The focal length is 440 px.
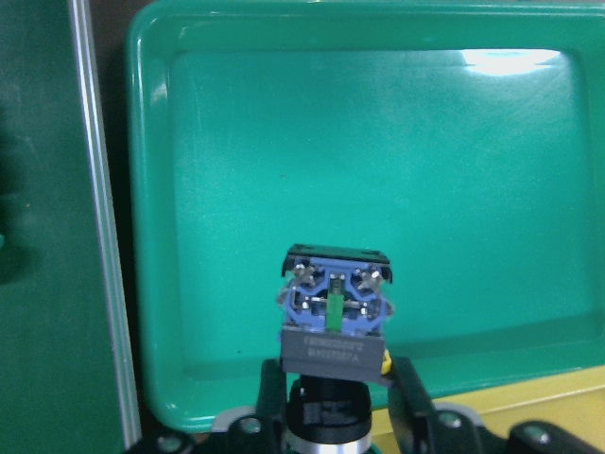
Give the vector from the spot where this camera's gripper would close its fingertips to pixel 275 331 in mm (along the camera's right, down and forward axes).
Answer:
(-31, 10, 127)

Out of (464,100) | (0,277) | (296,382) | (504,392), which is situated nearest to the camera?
(296,382)

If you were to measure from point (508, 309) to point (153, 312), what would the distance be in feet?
0.776

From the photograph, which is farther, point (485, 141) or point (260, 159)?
point (485, 141)

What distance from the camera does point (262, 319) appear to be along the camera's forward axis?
0.286 metres

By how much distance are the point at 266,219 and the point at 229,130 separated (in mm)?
63

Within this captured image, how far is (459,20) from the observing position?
291 mm

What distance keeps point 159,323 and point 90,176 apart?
95 millimetres

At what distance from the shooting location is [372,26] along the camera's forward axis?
286mm

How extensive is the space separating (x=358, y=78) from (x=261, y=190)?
3.99 inches

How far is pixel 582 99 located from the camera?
1.053 feet

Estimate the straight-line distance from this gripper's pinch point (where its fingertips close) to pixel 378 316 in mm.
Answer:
38

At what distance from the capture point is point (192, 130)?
0.283 m

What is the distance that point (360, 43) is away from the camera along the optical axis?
295 mm

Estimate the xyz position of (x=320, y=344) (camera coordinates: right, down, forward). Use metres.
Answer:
(0.005, 0.037, 0.138)

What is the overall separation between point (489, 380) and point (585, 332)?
0.311 feet

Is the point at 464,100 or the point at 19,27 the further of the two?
the point at 464,100

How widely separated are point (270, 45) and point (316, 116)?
0.054 m

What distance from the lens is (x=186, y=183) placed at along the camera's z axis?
28.2cm

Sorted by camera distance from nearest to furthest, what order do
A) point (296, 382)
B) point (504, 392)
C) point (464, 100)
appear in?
1. point (296, 382)
2. point (504, 392)
3. point (464, 100)

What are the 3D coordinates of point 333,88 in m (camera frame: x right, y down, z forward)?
(0.019, -0.093, 0.296)

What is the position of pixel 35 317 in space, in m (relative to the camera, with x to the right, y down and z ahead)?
(-0.124, 0.042, 0.203)

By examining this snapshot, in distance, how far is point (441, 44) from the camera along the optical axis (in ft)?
0.993

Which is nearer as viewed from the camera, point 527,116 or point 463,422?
point 463,422

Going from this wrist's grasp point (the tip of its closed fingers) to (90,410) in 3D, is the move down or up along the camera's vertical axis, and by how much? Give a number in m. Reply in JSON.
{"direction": "down", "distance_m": 0.028}

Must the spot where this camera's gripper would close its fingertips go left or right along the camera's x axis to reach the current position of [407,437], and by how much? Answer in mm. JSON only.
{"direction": "right", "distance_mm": 18}

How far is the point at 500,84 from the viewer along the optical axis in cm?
31.2
